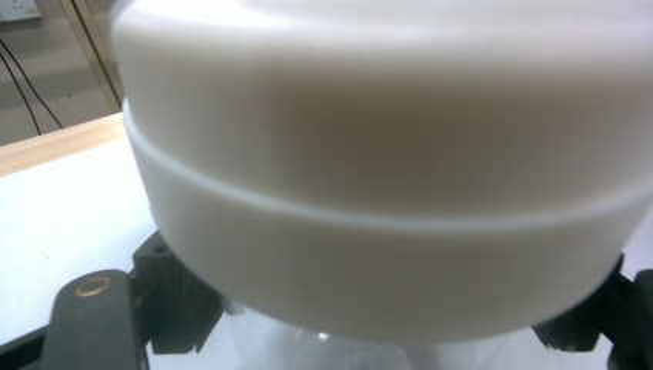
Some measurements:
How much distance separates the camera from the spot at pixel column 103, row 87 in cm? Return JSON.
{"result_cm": 116.6}
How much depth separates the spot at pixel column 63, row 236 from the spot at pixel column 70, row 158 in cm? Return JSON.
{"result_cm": 5.8}
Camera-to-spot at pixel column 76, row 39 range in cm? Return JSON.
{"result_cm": 105.6}
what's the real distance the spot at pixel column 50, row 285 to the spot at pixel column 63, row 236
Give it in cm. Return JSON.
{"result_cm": 3.2}
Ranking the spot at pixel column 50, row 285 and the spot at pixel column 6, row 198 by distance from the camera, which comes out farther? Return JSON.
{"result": "spot at pixel column 6, row 198"}
